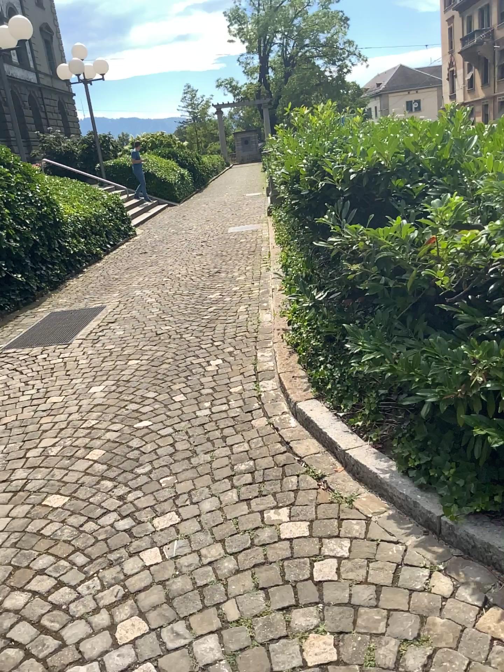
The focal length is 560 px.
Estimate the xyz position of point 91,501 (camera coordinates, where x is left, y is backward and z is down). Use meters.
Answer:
(0.72, -2.53, 0.78)

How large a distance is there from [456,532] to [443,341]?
27.0 inches

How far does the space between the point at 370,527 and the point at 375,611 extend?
399mm

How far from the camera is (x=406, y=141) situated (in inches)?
100.0

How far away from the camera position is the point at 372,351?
7.74ft

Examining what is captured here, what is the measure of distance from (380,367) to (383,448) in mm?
390

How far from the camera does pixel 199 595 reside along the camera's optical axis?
74.7 inches

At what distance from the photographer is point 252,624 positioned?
5.69 ft

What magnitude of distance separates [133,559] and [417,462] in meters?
1.17

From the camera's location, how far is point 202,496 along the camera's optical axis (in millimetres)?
2471

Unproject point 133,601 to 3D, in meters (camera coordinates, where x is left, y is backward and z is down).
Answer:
(0.40, -1.91, 0.93)

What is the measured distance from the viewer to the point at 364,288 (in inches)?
106

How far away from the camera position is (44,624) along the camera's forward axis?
187 centimetres

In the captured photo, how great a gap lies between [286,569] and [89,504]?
1020 millimetres

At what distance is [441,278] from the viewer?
7.10 feet

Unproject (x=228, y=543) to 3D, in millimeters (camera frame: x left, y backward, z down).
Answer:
(86, -2146, 825)

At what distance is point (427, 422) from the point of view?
2244 mm
